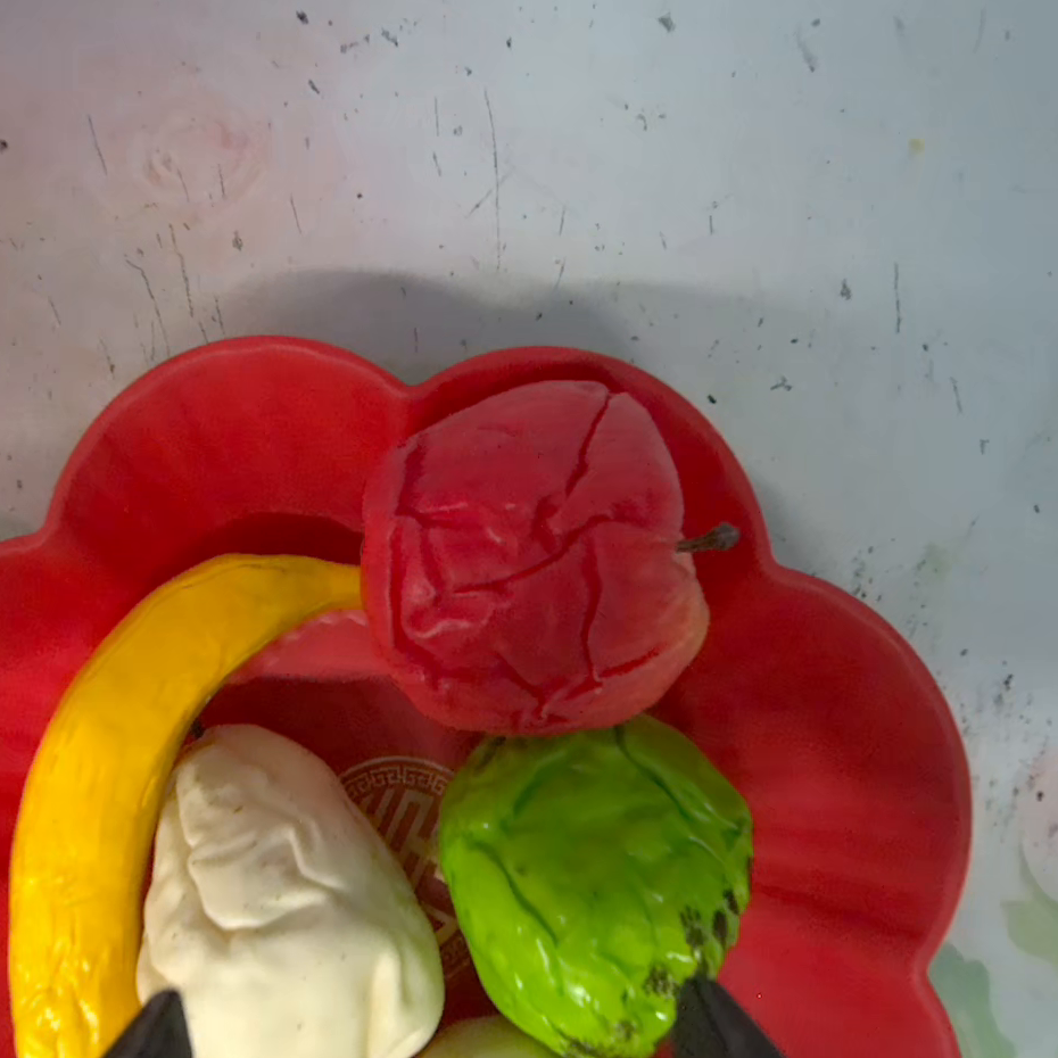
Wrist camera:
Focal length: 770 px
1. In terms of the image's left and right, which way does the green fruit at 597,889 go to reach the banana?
Left.
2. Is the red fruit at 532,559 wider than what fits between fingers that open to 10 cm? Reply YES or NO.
NO.
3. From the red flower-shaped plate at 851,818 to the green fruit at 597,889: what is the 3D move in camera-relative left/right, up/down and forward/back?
Left: 6.7 cm, down: 0.4 cm, back: 3.1 cm.
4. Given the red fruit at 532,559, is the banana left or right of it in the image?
Left.
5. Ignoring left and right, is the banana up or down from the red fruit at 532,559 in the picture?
Down.
